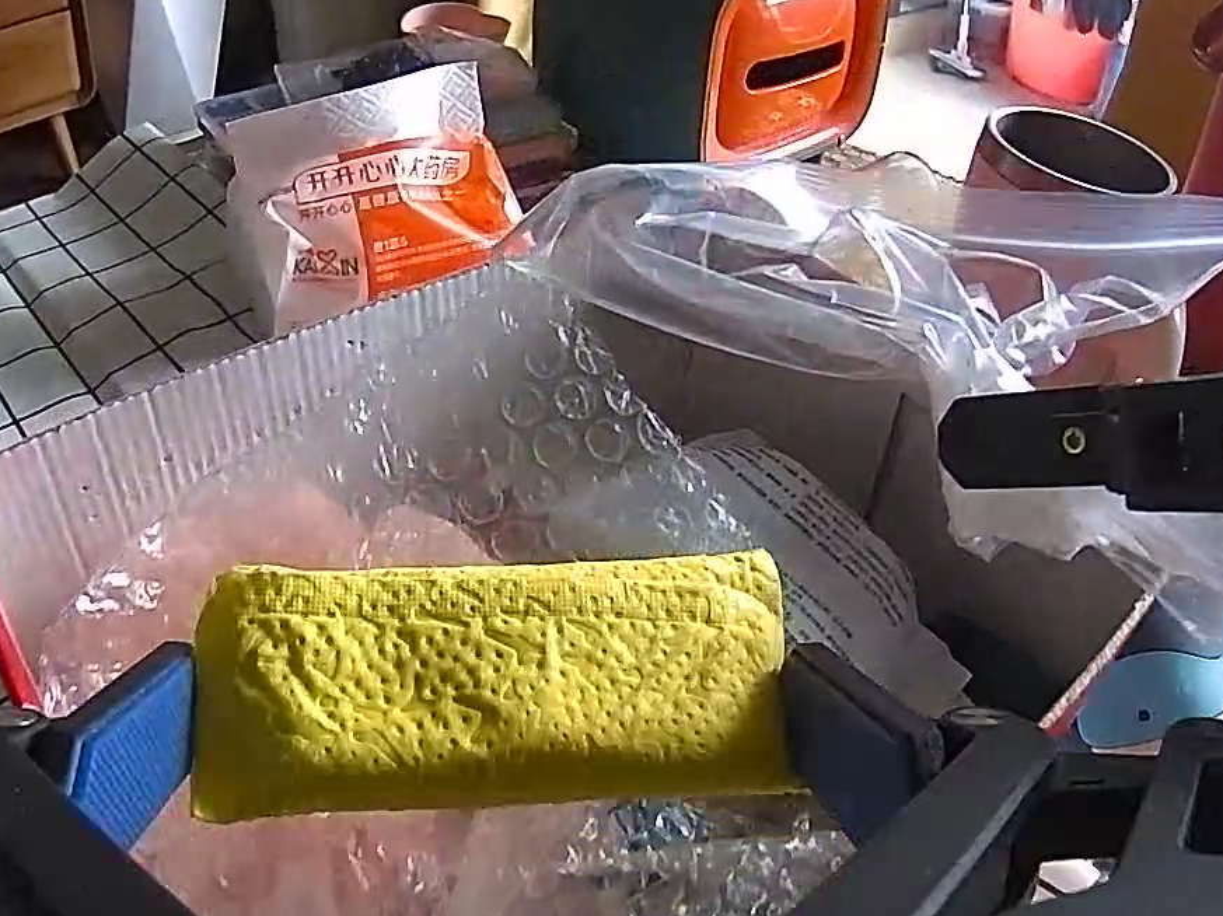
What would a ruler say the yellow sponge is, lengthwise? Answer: approx. 79mm
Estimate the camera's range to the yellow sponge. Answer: approx. 135mm
